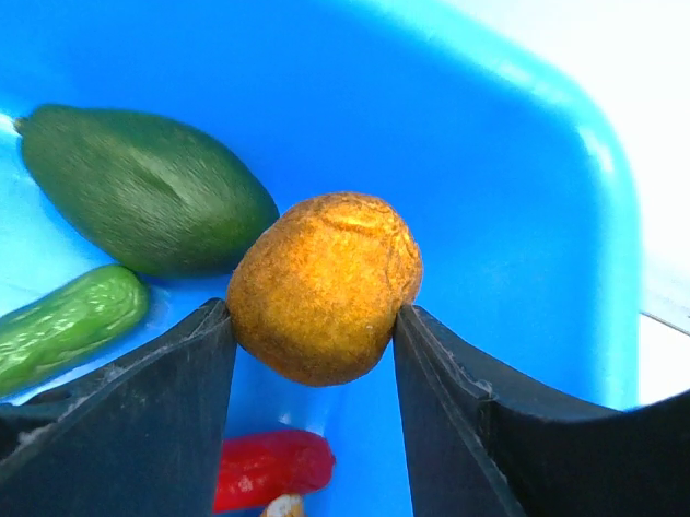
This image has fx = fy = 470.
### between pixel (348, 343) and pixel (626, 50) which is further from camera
pixel (626, 50)

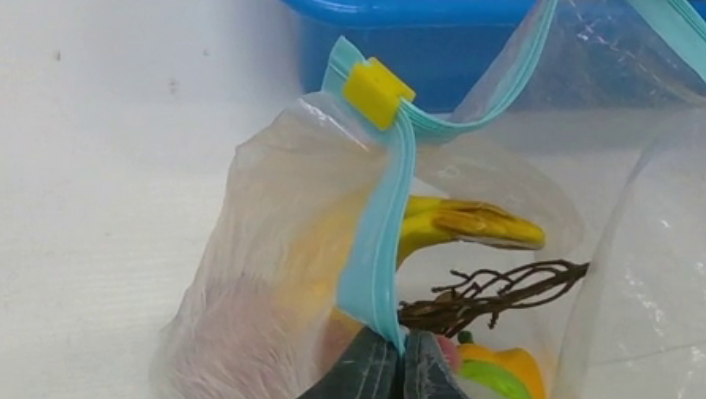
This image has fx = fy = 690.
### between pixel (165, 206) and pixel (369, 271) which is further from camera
pixel (165, 206)

